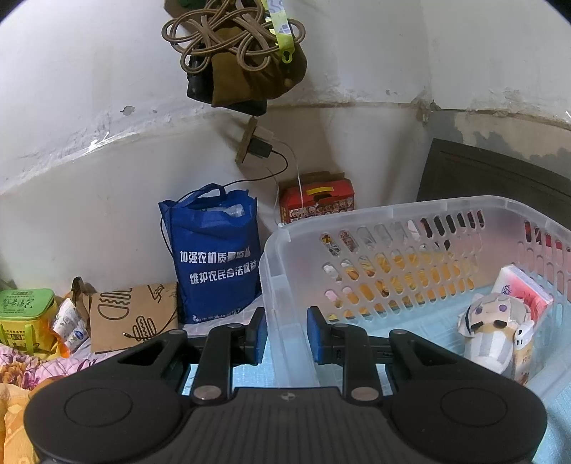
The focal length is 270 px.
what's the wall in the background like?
whitish, scuffed and worn
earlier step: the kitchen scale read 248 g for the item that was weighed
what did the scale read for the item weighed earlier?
the scale read 248 g.
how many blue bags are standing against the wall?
one
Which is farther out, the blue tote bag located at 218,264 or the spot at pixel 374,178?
The spot at pixel 374,178
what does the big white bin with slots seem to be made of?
translucent plastic
